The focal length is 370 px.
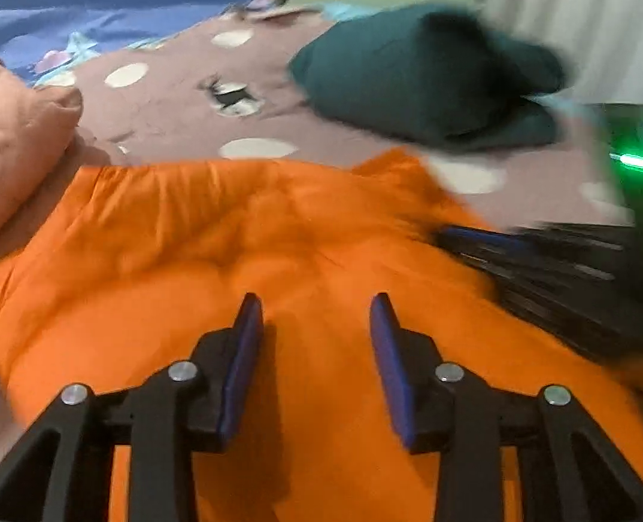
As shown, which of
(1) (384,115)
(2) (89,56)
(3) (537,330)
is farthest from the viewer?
(2) (89,56)

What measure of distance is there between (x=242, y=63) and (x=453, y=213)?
1.372 feet

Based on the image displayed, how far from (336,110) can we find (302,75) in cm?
8.3

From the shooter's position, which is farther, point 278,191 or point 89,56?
point 89,56

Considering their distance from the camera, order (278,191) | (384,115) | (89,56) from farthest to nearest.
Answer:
(89,56), (384,115), (278,191)

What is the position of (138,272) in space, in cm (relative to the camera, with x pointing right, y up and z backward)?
(-7.0, -0.6, -12.8)

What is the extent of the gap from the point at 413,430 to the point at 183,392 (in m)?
0.048

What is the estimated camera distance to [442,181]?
282 mm

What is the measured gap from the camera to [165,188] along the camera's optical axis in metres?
0.140

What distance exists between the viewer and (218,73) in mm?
463

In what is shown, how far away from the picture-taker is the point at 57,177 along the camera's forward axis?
152 mm

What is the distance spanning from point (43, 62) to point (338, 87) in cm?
66.3

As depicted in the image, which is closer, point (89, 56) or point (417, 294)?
point (417, 294)

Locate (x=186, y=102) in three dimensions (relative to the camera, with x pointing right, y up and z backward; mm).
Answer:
(-179, 206, -426)

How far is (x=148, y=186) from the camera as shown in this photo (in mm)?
136

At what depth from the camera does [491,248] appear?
0.620ft

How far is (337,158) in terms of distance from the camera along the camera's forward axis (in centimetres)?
30.9

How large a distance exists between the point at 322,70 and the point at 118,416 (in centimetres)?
40.9

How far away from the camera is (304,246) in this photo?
0.536 feet

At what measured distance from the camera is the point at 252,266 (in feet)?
0.492

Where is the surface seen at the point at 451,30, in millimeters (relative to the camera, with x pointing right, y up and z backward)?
(114, 193, -252)

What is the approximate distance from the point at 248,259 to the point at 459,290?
0.091m

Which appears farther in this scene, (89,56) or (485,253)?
(89,56)
